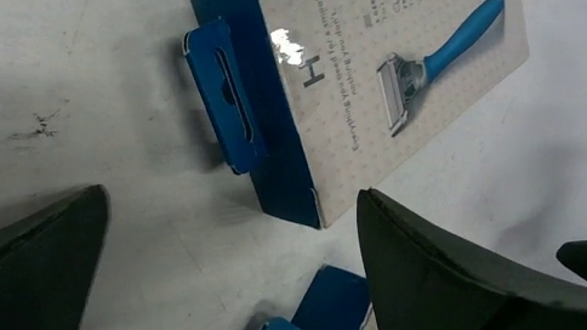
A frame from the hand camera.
Query: How far away is the blue razor from the hand's fingertips?
Result: Around 9.4 centimeters
